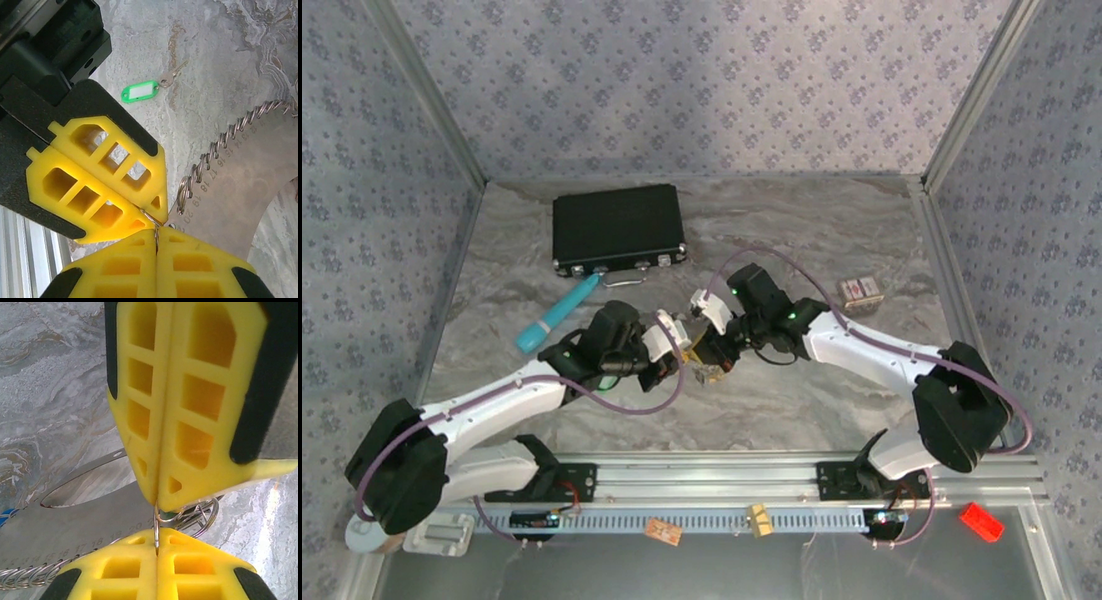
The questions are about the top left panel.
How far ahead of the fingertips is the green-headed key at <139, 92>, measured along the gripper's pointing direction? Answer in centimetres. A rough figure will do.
about 21 centimetres

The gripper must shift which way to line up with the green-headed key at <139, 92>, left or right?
left

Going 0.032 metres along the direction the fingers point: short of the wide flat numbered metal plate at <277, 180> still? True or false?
true

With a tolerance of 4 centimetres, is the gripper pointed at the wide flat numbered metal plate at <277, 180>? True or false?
false

